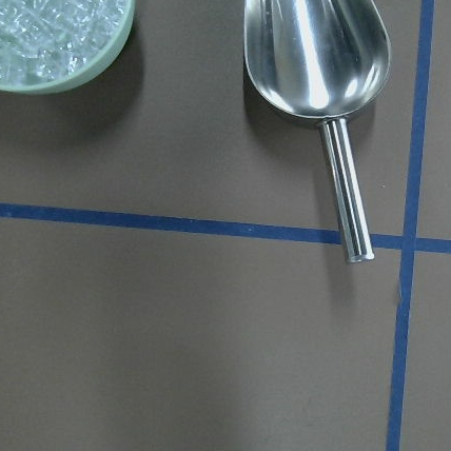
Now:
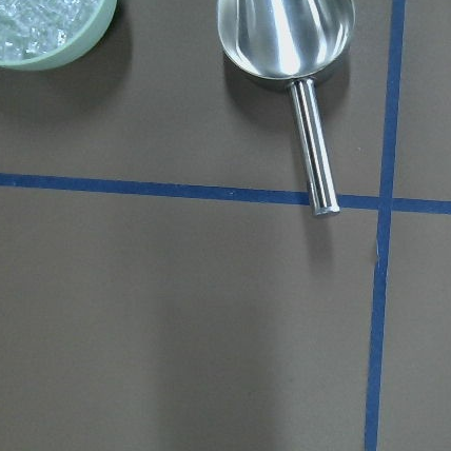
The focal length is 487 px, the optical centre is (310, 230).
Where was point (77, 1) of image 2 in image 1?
[88, 19]
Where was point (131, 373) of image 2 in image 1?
[139, 420]
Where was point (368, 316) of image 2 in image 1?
[389, 359]
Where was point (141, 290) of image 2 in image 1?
[152, 331]
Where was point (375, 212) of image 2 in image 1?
[398, 252]
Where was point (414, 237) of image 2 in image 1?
[437, 278]
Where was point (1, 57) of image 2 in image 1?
[1, 77]
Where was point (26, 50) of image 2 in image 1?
[31, 72]
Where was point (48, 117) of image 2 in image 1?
[49, 142]
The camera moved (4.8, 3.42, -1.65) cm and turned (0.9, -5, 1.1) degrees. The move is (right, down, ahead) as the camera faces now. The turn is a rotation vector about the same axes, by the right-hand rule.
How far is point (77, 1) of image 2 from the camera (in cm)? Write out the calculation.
Match in image 1: (88, 19)
Lens distortion: small
With the camera's turn undone = (88, 19) rotated by (-0.9, 5, -1.1) degrees = (135, 39)
Disparity in x = 135 - 77 = 58 px
Pixels from centre = 135 - 310 = -175 px
Depth = (focal length * move right - pixels from centre * move ahead) / disparity = (487 * 4.8 - (-175) * (-1.65)) / 58 = (2337.6 - 288.75) / 58 = 2048.85 / 58 = 35.3 cm
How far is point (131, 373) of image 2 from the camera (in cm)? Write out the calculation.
Match in image 1: (139, 420)
Lens distortion: small
With the camera's turn undone = (139, 420) rotated by (-0.9, 5, -1.1) degrees = (188, 427)
Disparity in x = 188 - 131 = 57 px
Pixels from centre = 188 - 310 = -122 px
Depth = (focal length * move right - pixels from centre * move ahead) / disparity = (487 * 4.8 - (-122) * (-1.65)) / 57 = (2337.6 - 201.3) / 57 = 2136.3 / 57 = 37.5 cm
